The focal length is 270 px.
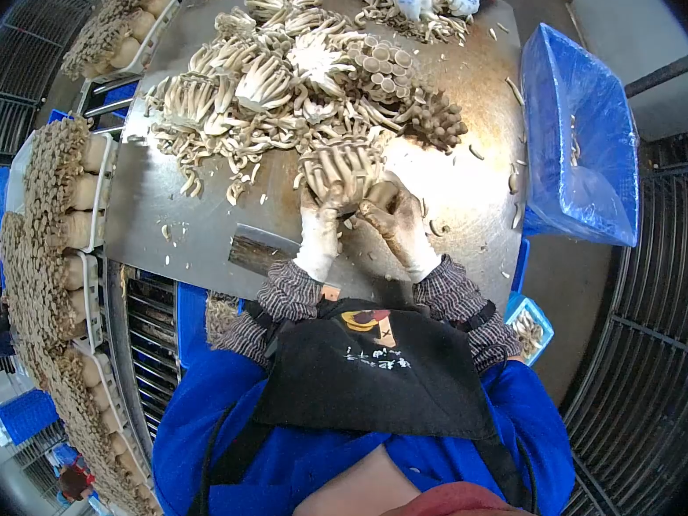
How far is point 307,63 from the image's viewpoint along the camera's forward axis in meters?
0.475

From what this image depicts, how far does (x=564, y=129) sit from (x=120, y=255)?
1.323 m

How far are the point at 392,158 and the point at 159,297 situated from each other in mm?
1464

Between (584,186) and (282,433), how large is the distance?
0.767m

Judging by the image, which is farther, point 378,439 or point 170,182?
point 170,182

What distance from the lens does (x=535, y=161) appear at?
20.25 inches

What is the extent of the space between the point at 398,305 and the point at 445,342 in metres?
0.285

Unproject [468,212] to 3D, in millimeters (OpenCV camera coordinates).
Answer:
(304, -109, 599)

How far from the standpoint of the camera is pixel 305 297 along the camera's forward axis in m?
0.414

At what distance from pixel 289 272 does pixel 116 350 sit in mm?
986

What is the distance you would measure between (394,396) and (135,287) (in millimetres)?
1828

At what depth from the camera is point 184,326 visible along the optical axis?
1.276 metres

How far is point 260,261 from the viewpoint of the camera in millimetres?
638

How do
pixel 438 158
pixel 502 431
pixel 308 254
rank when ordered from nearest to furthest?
pixel 502 431, pixel 308 254, pixel 438 158

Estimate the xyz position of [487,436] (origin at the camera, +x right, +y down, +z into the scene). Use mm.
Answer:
(138, 170, 188)

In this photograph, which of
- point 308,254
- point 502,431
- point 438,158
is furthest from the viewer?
point 438,158

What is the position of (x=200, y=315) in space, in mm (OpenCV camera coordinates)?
(-855, 347, 1417)

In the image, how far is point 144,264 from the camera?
2.175 feet

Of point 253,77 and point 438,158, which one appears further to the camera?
point 438,158

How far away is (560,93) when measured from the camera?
0.407 metres

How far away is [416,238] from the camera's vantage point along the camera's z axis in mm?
371

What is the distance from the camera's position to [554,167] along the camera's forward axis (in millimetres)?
454
